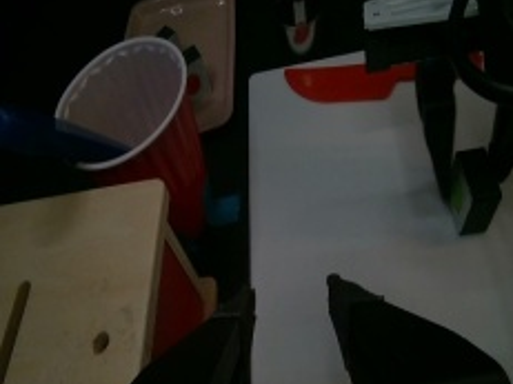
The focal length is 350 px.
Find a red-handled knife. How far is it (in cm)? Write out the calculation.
Pixel: (351, 83)
Edge pixels: (290, 85), (407, 81)
Size in pixels = sqrt((407 - 290)**2 + (85 - 81)**2) = 117 px
Real size ~ 12.0 cm
Distance from the camera = focal length * real size / size in pixels = 350 * 12.0 / 117 = 35.9 cm
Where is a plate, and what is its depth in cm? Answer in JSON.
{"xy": [203, 16], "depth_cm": 45.0}
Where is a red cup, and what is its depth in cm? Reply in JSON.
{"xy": [134, 94], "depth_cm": 27.9}
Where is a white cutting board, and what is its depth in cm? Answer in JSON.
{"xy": [347, 192], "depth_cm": 30.9}
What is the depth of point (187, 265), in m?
0.244
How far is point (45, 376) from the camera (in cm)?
15.9
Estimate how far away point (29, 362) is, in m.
0.163
